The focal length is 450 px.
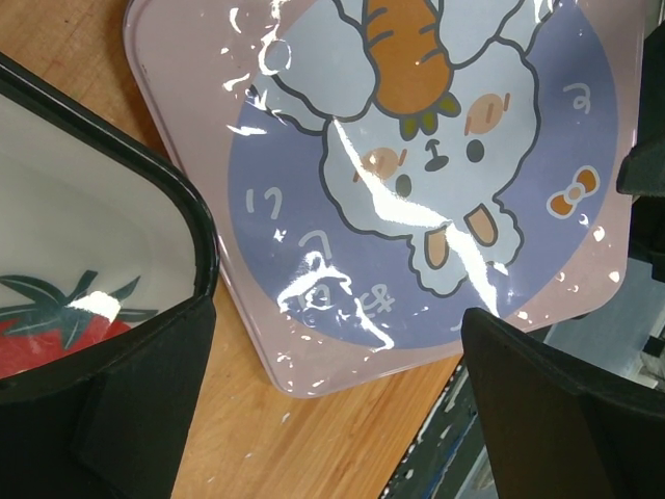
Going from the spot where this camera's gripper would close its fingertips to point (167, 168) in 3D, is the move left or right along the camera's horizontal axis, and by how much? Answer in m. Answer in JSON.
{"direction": "left", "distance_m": 0.053}

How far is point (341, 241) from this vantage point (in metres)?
0.183

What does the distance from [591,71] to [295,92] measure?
0.384 ft

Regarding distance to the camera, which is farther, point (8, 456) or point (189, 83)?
point (189, 83)

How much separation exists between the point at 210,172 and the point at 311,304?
7.1 cm

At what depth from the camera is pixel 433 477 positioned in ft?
1.228

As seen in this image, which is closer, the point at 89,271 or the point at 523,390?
the point at 523,390

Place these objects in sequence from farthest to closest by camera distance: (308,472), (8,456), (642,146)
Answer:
(308,472) > (642,146) > (8,456)

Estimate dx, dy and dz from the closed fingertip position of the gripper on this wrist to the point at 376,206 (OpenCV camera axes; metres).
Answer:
(0.016, -0.037, 0.030)

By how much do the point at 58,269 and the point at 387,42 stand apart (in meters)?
0.132

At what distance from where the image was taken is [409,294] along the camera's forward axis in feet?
0.660

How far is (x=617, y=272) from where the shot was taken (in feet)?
0.721

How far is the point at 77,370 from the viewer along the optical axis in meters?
0.083

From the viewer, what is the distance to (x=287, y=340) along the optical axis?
0.199m

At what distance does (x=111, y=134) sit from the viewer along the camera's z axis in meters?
0.130

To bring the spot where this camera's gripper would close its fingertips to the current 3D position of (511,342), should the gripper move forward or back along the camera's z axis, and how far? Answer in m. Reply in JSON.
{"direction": "back", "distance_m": 0.043}

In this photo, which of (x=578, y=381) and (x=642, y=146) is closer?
(x=578, y=381)

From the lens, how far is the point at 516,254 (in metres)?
0.202

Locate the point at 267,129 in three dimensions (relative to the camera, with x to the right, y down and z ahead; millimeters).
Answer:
(-22, -41, 156)

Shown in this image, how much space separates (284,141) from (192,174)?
3.4 centimetres

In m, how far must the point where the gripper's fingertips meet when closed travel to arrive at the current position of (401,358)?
0.085

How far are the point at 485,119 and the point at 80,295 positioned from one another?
0.160 m

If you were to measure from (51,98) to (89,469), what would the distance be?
0.094m

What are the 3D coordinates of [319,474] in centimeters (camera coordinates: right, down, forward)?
(-0.8, 13.9, 27.5)

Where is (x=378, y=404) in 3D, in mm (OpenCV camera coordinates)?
(30, 101, 290)

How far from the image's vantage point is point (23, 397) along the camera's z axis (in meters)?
0.064

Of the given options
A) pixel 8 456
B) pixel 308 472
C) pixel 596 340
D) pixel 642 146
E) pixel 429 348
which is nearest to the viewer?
pixel 8 456
